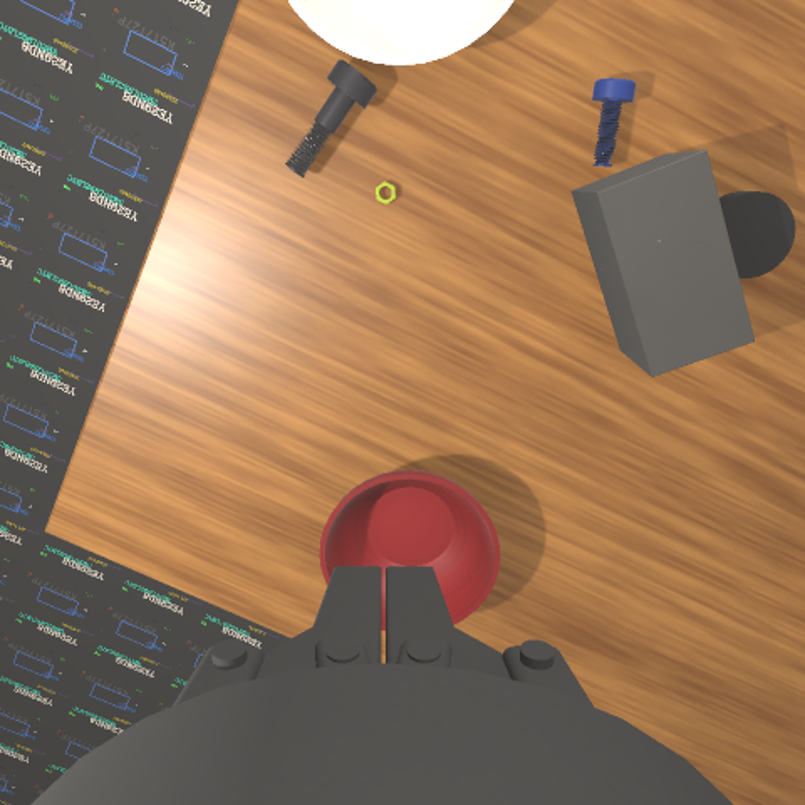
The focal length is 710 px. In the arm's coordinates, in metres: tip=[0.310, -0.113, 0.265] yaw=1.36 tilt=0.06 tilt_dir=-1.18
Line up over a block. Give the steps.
Block: pixel (664, 262)
Going straight down, the gripper lands at: (408, 323)
Gap right in the picture: about 0.114 m
Gap up in the picture: about 0.041 m
Picture right, in the arm's axes = (cos(yaw), sin(yaw)) = (cos(1.36), sin(1.36)) = (0.209, 0.978)
Picture up, in the arm's axes = (-sin(yaw), cos(yaw)) = (-0.978, 0.209)
Move = gap right * picture right + gap up * picture up = 0.114 * (0.209, 0.978) + 0.041 * (-0.978, 0.209) = (-0.016, 0.120) m
Target = tip + move = (0.310, -0.113) + (-0.016, 0.120) = (0.294, 0.007) m
Distance to move = sqrt((-0.016)^2 + 0.120^2) = 0.121 m
Already lined up (within 0.02 m)? 0.121 >= 0.02, so no
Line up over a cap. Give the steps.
Cap: pixel (757, 230)
Going straight down, the gripper lands at: (408, 323)
Gap right in the picture: about 0.169 m
Gap up in the picture: about 0.052 m
Picture right, in the arm's axes = (cos(yaw), sin(yaw)) = (cos(1.36), sin(1.36)) = (0.209, 0.978)
Picture up, in the arm's axes = (-sin(yaw), cos(yaw)) = (-0.978, 0.209)
Move = gap right * picture right + gap up * picture up = 0.169 * (0.209, 0.978) + 0.052 * (-0.978, 0.209) = (-0.016, 0.176) m
Target = tip + move = (0.310, -0.113) + (-0.016, 0.176) = (0.294, 0.063) m
Distance to move = sqrt((-0.016)^2 + 0.176^2) = 0.177 m
Already lined up (within 0.02 m)? 0.177 >= 0.02, so no
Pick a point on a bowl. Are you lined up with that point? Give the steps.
Bowl: pixel (416, 535)
Going straight down, the gripper lands at: (408, 323)
Gap right in the picture: about 0.007 m
Gap up in the picture: about -0.124 m
Picture right, in the arm's axes = (cos(yaw), sin(yaw)) = (cos(1.36), sin(1.36)) = (0.209, 0.978)
Picture up, in the arm's axes = (-sin(yaw), cos(yaw)) = (-0.978, 0.209)
Move = gap right * picture right + gap up * picture up = 0.007 * (0.209, 0.978) + (-0.124) * (-0.978, 0.209) = (0.123, -0.019) m
Target = tip + move = (0.310, -0.113) + (0.123, -0.019) = (0.433, -0.132) m
Distance to move = sqrt(0.123^2 + (-0.019)^2) = 0.124 m
Lined up (within 0.02 m)? 0.124 >= 0.02, so no
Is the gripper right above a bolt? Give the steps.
Bolt: pixel (332, 113)
Going straight down, the gripper lands at: (408, 323)
Gap right in the picture: about -0.037 m
Gap up in the picture: about 0.105 m
Picture right, in the arm's axes = (cos(yaw), sin(yaw)) = (cos(1.36), sin(1.36)) = (0.209, 0.978)
Picture up, in the arm's axes = (-sin(yaw), cos(yaw)) = (-0.978, 0.209)
Move = gap right * picture right + gap up * picture up = -0.037 * (0.209, 0.978) + 0.105 * (-0.978, 0.209) = (-0.110, -0.014) m
Target = tip + move = (0.310, -0.113) + (-0.110, -0.014) = (0.200, -0.127) m
Distance to move = sqrt((-0.110)^2 + (-0.014)^2) = 0.111 m
Lined up (within 0.02 m)? 0.111 >= 0.02, so no
